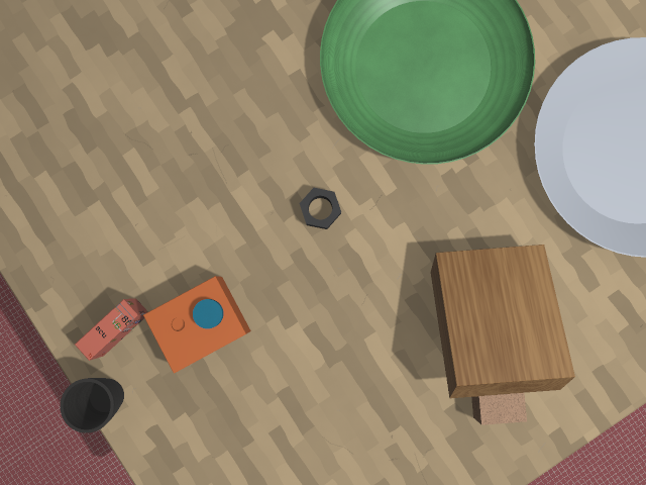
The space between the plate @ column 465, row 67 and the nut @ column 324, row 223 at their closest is 6 cm.
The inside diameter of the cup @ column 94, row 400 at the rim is 5 cm.
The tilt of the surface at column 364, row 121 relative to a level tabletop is 28°.
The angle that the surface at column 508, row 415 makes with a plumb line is 90°.
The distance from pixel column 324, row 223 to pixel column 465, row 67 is 23 cm.
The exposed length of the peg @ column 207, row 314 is 1 cm.
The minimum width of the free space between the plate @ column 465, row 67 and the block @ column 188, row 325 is 20 cm.
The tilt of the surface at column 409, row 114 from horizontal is 0°.
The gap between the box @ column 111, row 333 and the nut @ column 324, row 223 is 19 cm.
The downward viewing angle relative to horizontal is 86°.
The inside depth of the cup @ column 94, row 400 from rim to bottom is 5 cm.
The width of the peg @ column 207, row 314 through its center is 3 cm.
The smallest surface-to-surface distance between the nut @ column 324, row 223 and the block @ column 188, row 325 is 10 cm.
